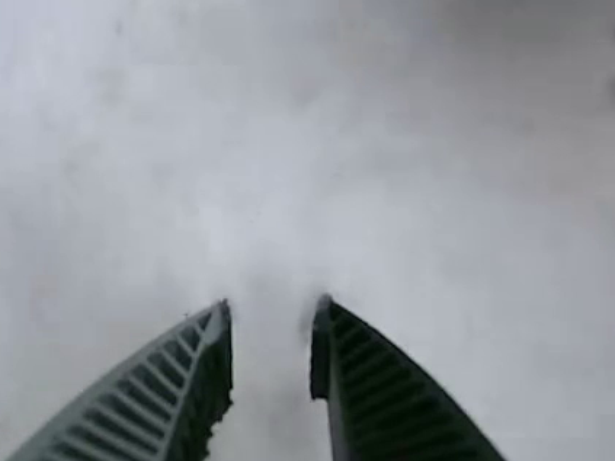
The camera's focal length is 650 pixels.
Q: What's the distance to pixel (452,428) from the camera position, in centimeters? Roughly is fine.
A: 9
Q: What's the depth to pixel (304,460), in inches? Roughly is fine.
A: 6
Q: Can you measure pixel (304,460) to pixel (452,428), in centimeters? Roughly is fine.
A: 6
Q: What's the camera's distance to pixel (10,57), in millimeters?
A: 181
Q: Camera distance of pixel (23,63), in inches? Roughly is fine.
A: 7
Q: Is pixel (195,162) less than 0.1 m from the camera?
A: nope
